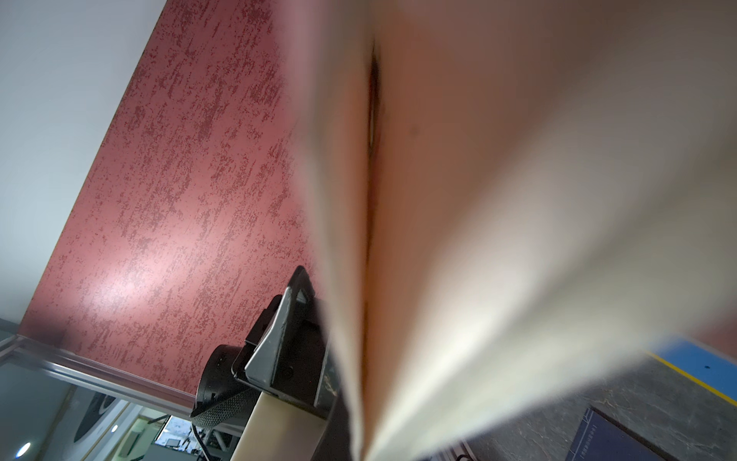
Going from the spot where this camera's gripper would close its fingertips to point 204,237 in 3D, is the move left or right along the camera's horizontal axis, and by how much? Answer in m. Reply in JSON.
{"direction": "left", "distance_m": 0.355}

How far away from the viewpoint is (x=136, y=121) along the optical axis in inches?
20.25

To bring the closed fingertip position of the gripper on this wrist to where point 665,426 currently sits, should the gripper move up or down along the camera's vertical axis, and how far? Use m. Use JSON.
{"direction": "down", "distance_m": 0.201}

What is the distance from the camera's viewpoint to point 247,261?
601 mm

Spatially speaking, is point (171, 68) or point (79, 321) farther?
point (79, 321)

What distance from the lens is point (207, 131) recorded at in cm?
54.0

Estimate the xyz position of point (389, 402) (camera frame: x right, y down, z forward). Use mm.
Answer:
(7, 47, 73)

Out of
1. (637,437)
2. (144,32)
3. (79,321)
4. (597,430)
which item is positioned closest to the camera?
(637,437)

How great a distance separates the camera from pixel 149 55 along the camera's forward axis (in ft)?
1.644

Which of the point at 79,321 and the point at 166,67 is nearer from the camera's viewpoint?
the point at 166,67

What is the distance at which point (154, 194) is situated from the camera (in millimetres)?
542

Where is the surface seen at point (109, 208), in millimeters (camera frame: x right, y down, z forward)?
(-527, -31, 531)

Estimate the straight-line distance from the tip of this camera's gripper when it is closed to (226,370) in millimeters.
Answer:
212

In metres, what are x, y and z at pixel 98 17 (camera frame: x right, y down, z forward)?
(-0.495, -0.361, 0.478)

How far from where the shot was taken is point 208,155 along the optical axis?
54.8 cm

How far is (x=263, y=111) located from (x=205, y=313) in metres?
0.451

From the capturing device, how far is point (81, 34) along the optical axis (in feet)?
1.569

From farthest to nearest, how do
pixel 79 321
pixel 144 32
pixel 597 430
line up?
pixel 79 321
pixel 144 32
pixel 597 430

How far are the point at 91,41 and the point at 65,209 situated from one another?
1.016 feet

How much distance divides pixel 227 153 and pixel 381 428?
1.985ft

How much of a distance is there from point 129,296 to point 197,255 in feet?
0.545

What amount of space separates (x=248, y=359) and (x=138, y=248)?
542 millimetres

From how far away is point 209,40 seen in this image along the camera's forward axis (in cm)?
51.5

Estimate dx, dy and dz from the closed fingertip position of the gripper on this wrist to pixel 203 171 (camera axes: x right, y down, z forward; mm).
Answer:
(-343, -156, 458)

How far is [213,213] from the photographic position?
569mm

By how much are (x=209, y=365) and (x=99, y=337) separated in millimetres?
556
